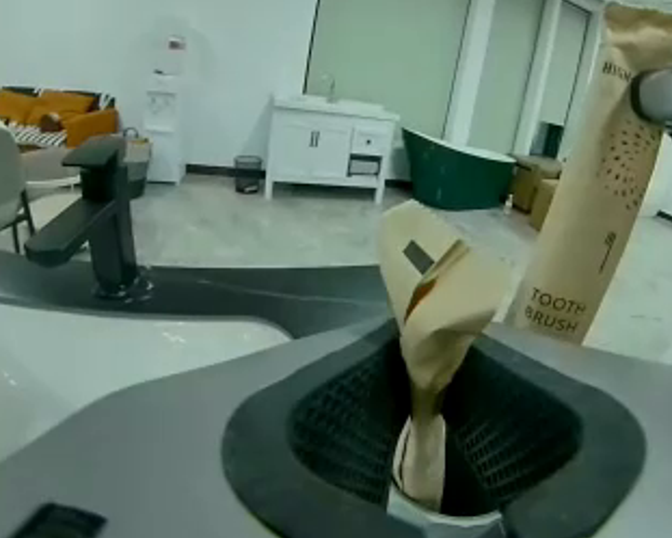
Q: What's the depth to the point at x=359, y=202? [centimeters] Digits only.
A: 304.4
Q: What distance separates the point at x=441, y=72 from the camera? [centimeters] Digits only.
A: 303.0
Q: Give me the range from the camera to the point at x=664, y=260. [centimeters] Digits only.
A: 235.6
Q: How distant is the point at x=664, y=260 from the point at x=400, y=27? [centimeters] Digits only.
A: 375.7
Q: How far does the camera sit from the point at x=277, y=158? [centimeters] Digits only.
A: 264.8
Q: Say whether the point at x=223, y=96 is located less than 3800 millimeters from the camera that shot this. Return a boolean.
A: True
